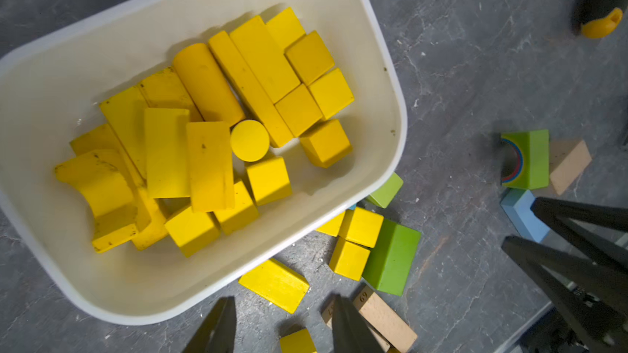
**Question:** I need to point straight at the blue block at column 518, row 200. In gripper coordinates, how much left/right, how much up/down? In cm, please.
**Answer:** 26.5 cm to the right and 6.1 cm down

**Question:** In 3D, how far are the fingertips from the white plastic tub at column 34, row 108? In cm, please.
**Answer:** 18.1 cm

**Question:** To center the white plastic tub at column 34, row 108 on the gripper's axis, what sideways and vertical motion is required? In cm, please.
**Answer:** 14.9 cm to the left and 5.4 cm up

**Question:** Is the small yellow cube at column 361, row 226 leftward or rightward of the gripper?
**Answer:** right

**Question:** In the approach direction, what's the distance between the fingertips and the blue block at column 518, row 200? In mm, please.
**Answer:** 170 mm

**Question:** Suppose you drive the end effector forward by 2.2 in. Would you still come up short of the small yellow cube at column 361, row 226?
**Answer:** yes

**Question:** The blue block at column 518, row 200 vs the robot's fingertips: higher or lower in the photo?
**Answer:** higher

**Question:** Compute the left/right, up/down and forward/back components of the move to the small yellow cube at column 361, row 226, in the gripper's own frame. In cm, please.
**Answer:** 7.0 cm to the right, 4.9 cm down and 11.2 cm forward

